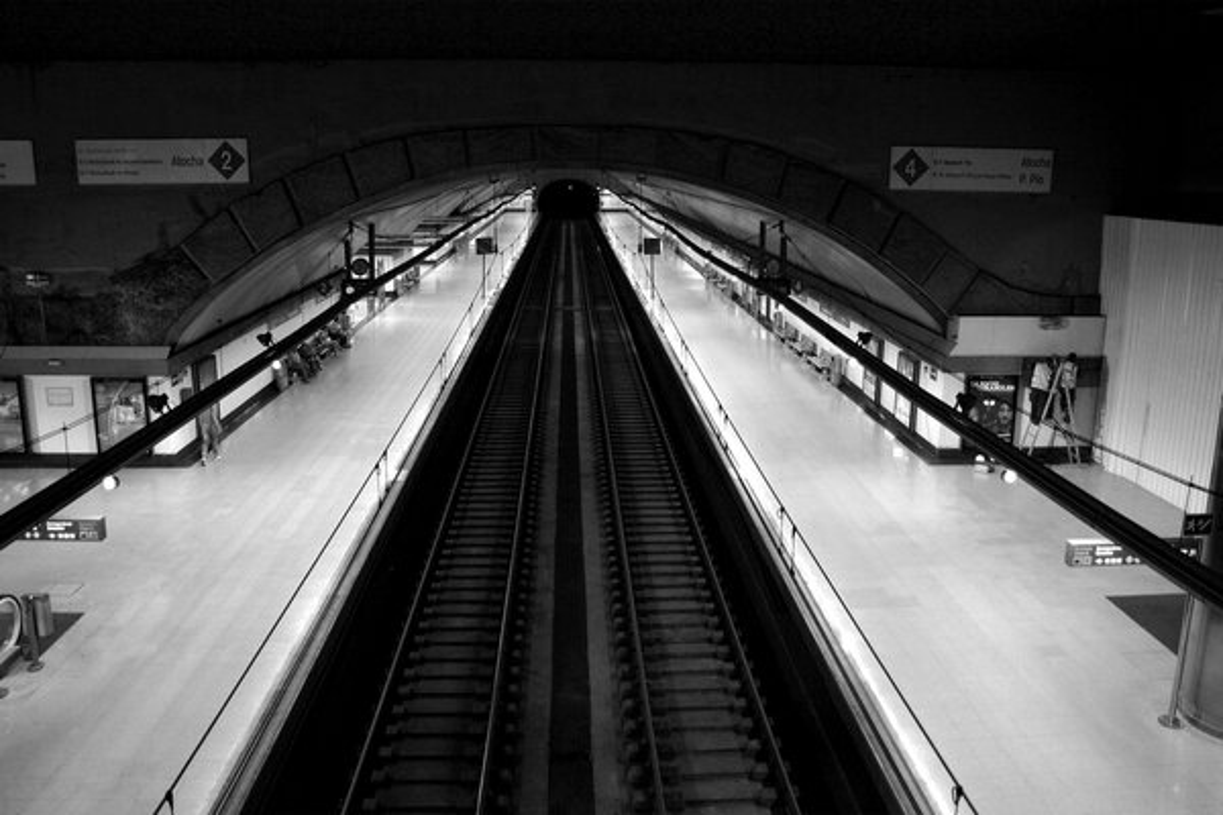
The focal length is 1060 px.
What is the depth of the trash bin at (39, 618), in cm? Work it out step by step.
Edges: (33, 593), (48, 637)
Physical span ~ 40.0 cm
Span in the image = sqrt((48 - 33)**2 + (637 - 593)**2) = 46 px
Distance = focal length * physical span / span in the image = 1060 * 40.0 / 46 = 921.7 cm
